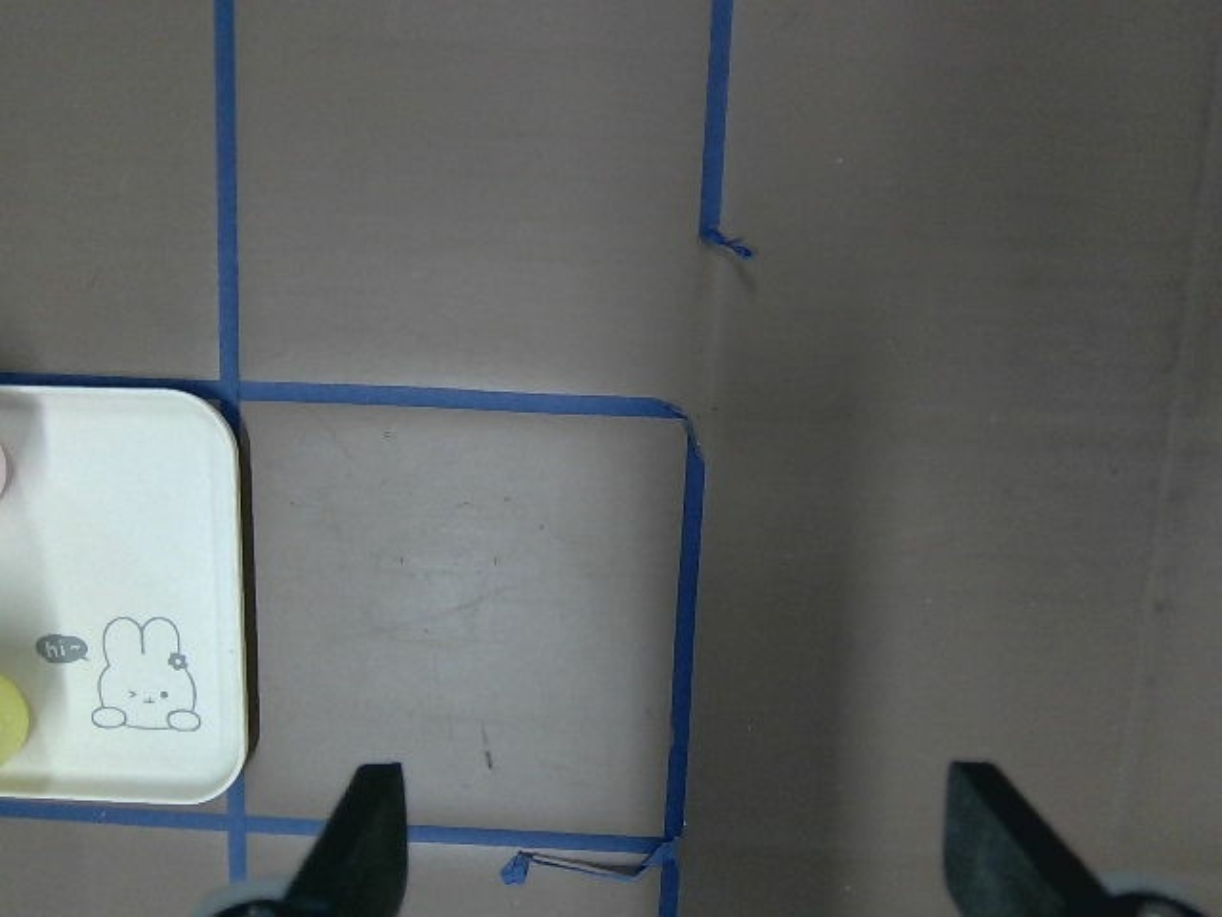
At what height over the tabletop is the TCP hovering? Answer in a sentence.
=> The tool tip's height over the tabletop is 30.0 centimetres.
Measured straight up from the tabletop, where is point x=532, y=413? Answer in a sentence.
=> Measured up from the tabletop, point x=532, y=413 is at 0.0 centimetres.
